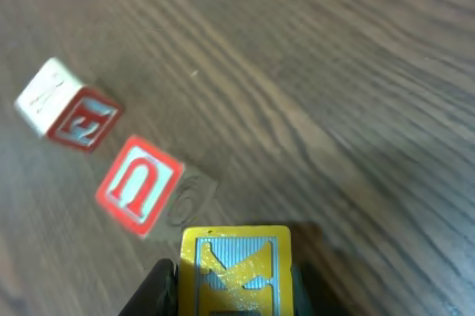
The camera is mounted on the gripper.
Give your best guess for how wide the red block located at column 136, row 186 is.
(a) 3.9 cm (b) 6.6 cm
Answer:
a
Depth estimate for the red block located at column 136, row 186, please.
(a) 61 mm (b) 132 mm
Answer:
b
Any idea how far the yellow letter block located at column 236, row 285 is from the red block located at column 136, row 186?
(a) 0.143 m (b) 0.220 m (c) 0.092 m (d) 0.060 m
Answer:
d
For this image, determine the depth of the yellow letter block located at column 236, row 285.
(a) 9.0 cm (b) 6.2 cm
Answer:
a
